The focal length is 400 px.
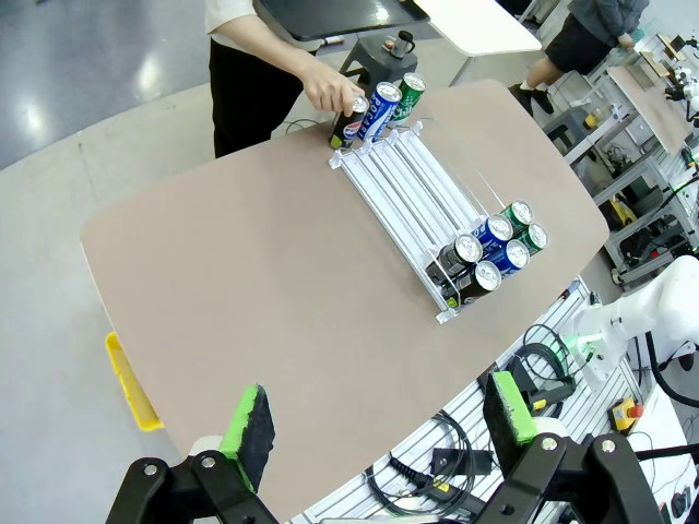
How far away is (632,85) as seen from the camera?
1642mm

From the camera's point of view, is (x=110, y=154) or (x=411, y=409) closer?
(x=411, y=409)

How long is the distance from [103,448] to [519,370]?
4.468 feet

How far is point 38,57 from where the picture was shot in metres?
1.604

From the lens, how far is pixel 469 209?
81.9 centimetres

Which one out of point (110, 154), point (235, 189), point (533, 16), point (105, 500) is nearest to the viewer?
point (235, 189)

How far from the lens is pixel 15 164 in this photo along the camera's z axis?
1.363 metres

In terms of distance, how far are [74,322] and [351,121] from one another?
1.265 meters

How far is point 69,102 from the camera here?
1575 millimetres

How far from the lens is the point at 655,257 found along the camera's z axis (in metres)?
2.060

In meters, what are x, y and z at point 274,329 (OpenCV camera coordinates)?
(-0.118, 0.099, 0.615)

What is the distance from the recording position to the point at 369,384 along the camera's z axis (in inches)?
24.67

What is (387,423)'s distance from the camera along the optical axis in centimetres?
61.2

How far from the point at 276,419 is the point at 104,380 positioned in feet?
3.356

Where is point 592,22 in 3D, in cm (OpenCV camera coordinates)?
(148.5, -149.2, 175.3)

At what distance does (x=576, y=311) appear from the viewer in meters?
1.018

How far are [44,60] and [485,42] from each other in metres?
2.376

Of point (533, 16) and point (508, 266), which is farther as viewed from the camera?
point (533, 16)

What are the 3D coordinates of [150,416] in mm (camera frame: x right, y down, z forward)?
(-644, 485, 1110)

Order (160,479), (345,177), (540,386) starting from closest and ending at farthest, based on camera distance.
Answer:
(160,479) → (345,177) → (540,386)

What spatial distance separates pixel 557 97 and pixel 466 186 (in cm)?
301.1

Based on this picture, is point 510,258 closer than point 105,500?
Yes

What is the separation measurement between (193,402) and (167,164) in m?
1.378
